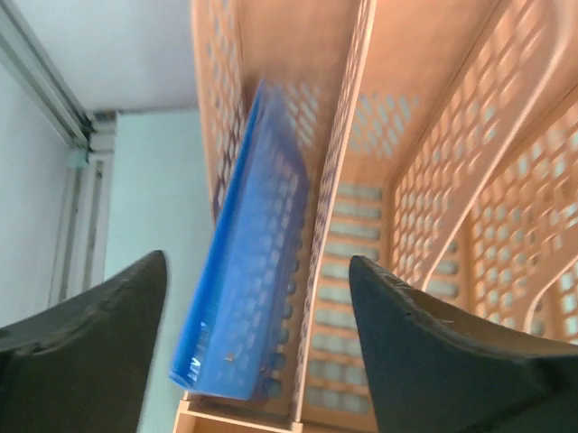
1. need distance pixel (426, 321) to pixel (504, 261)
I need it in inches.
11.8 inches.
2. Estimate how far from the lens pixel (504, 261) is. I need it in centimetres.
34.4 centimetres.
